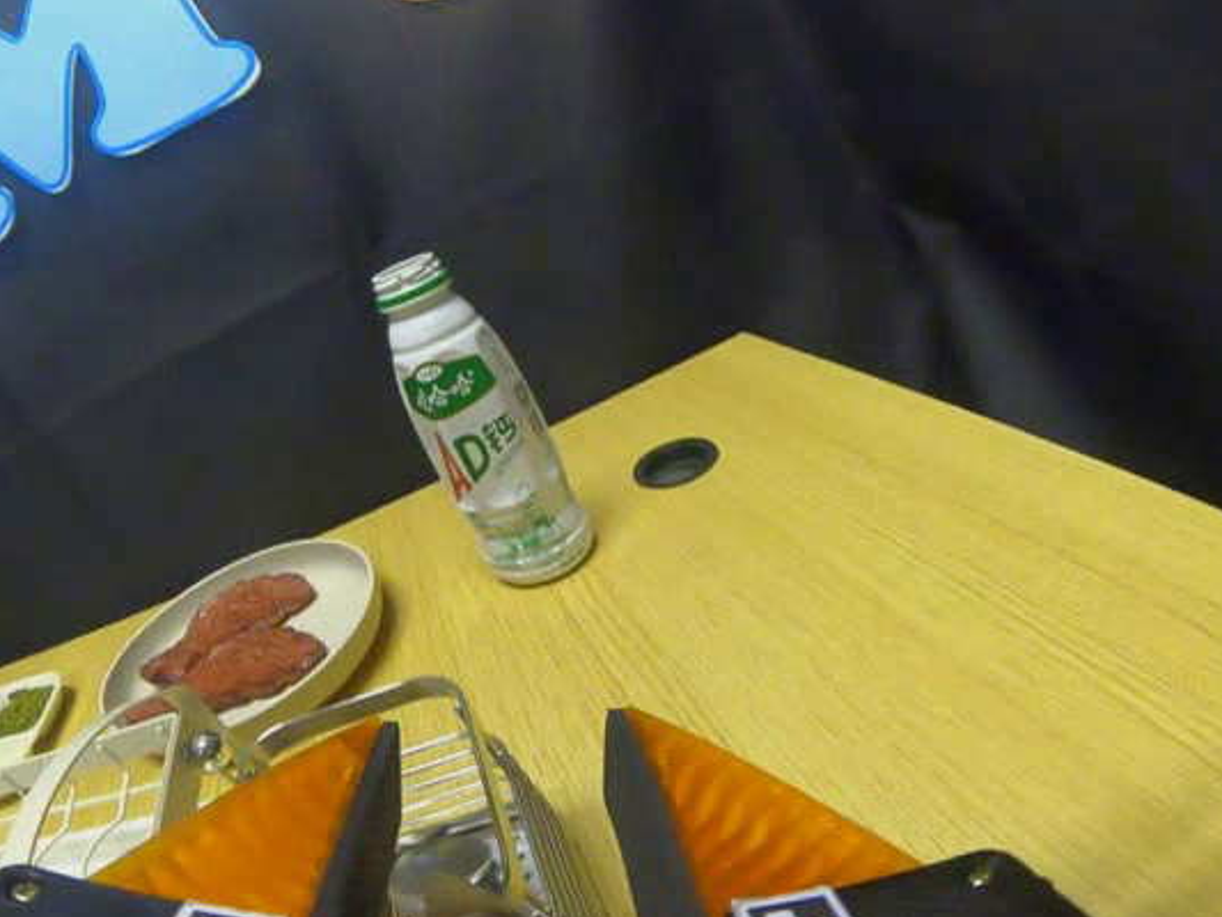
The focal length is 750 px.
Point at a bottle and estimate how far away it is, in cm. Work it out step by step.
Position in the image: (480, 425)
Edge pixels: (425, 446), (530, 393)
Span in the image = √((530 - 425)² + (446 - 393)²) = 118 px
True span ≈ 6.2 cm
Depth = focal length × true span / span in the image = 750 × 6.2 / 118 = 39.4 cm
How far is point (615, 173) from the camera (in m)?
0.607
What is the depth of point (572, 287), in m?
0.628
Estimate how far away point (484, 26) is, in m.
0.548
